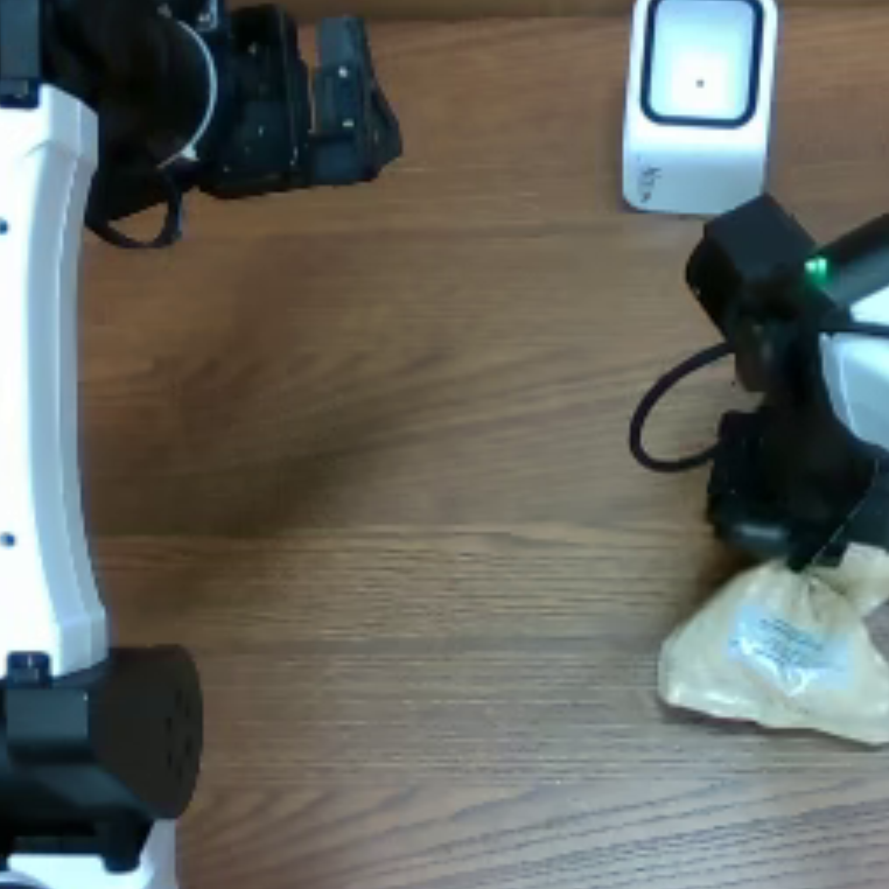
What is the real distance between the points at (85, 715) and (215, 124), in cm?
25.9
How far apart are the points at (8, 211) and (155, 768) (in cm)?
18.8
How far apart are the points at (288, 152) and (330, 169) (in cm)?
2.2
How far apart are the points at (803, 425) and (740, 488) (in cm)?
9.8
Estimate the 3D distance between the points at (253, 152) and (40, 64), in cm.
17.3
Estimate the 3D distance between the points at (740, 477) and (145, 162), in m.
0.351
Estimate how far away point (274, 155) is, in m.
0.632
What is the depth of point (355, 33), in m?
0.649
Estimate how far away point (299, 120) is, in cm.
62.9
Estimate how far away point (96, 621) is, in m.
0.516
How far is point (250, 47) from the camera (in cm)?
63.4
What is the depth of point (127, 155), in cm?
60.4
